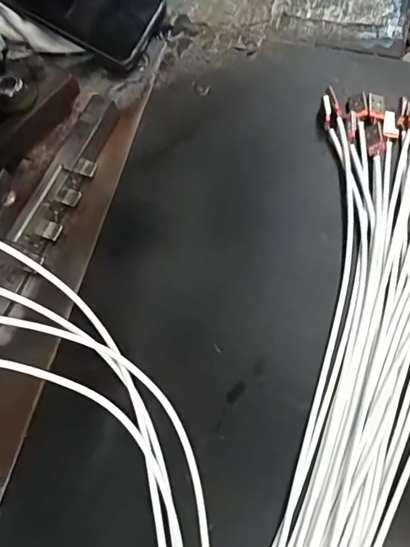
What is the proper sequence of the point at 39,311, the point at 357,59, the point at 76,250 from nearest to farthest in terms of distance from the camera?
1. the point at 39,311
2. the point at 76,250
3. the point at 357,59

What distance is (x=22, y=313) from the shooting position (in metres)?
0.246

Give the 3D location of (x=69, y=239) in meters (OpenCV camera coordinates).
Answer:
(-0.089, -0.022, 0.296)

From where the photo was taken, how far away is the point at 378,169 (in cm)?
28.1

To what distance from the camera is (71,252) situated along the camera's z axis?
29.2 centimetres

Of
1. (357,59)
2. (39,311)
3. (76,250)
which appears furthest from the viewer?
(357,59)

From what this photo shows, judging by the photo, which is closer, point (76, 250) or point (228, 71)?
point (76, 250)

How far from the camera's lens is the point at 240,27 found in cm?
34.3

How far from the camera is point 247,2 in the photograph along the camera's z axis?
0.351m

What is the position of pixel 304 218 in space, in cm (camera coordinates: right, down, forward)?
(6.8, -3.7, 28.3)

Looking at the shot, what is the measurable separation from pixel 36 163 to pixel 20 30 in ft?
0.344

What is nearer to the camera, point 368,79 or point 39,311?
point 39,311

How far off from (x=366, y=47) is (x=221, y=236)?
0.637ft

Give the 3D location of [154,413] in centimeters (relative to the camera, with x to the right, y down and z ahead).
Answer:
(-2.7, 7.8, 24.0)

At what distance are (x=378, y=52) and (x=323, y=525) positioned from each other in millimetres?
330

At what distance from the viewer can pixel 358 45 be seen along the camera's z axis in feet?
1.078

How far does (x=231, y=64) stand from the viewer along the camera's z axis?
0.335 meters

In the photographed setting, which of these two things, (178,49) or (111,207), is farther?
(178,49)

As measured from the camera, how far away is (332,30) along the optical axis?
33.5 cm

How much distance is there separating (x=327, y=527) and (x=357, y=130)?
248mm

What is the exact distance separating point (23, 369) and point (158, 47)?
26.0cm

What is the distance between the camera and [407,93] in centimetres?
29.7

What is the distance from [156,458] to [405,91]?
0.298 m
